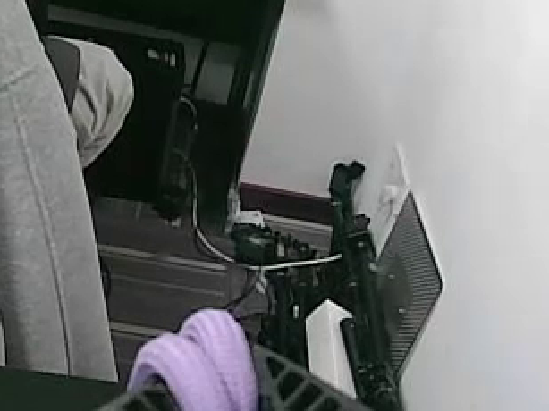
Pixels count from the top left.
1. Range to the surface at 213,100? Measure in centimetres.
194.2
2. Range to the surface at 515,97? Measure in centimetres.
116.1
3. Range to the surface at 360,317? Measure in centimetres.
154.1
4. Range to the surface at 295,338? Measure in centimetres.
156.1
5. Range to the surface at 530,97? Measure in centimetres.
111.5
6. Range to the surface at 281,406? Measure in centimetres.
11.6
